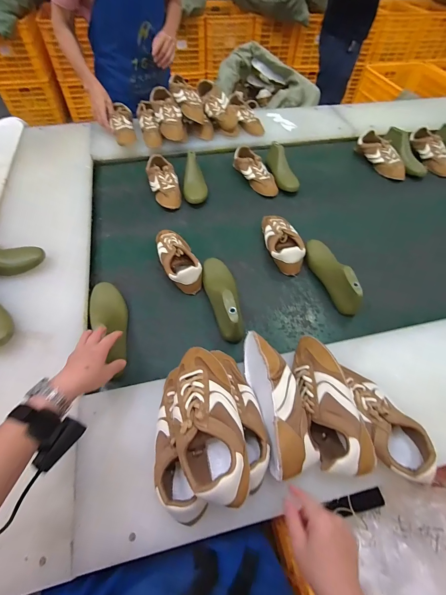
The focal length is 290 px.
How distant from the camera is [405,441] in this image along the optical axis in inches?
18.55

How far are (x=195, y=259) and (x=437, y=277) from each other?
59.3cm

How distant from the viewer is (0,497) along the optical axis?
31.4 cm

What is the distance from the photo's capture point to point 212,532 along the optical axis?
0.425 metres

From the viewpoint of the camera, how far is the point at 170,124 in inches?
40.28

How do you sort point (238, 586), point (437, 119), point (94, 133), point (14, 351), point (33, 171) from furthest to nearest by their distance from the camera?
point (437, 119) → point (94, 133) → point (33, 171) → point (14, 351) → point (238, 586)

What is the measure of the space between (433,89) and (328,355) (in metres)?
2.227

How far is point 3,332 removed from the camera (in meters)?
0.554

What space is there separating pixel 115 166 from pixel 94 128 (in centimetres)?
21.8

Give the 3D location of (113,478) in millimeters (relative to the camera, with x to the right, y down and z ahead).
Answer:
(-172, 284, 453)

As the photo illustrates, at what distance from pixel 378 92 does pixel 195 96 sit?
3.874 ft

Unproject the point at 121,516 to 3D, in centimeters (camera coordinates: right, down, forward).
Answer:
(-15.0, 32.5, 42.7)

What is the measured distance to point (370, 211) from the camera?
0.868m

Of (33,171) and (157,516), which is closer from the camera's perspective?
(157,516)

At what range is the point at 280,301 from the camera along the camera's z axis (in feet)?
2.312

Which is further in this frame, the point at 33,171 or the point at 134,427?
the point at 33,171

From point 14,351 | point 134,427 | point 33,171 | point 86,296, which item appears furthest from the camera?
point 33,171

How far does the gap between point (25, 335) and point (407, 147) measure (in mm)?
1336

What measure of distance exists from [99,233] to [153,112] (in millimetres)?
542

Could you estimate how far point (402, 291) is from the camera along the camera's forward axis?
756 mm

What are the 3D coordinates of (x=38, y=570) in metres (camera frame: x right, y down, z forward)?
(-0.247, 0.365, 0.386)

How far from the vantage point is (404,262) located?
77.1 centimetres

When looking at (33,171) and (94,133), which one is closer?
(33,171)
